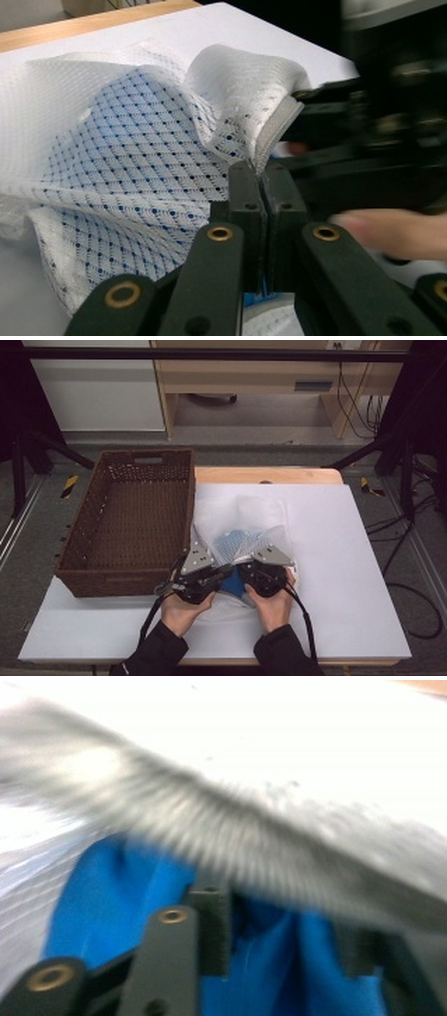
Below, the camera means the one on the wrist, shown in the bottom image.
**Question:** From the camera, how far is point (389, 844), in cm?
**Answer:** ~6.0 cm.

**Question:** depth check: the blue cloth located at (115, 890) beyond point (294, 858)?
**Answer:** Yes.

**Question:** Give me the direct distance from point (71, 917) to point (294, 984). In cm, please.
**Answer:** ~8.8 cm.

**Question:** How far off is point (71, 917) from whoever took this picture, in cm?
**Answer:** ~12.3 cm.

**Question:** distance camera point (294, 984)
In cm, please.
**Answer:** ~8.9 cm.

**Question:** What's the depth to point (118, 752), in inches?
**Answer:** ~2.9 in.

